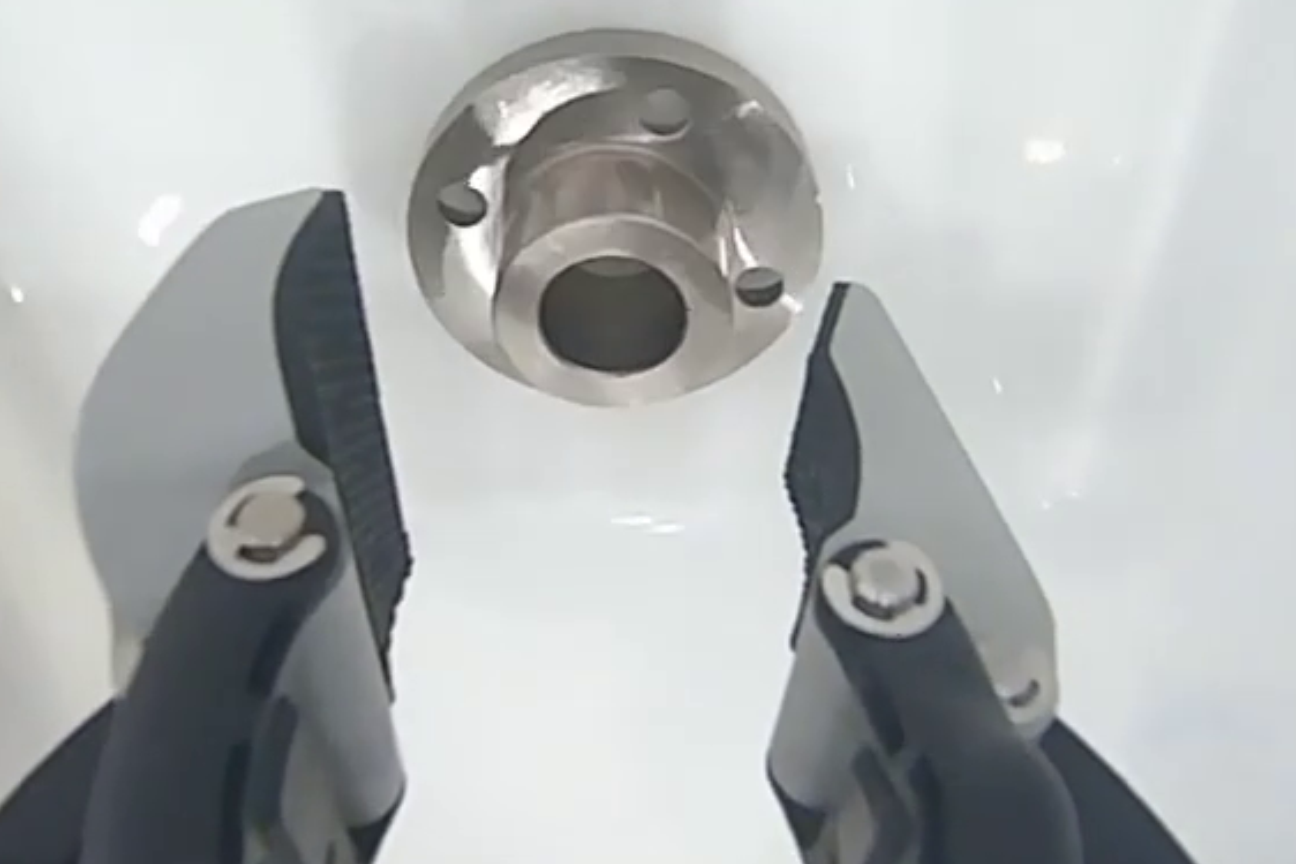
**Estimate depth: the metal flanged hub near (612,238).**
0.129 m

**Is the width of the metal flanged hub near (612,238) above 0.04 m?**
yep

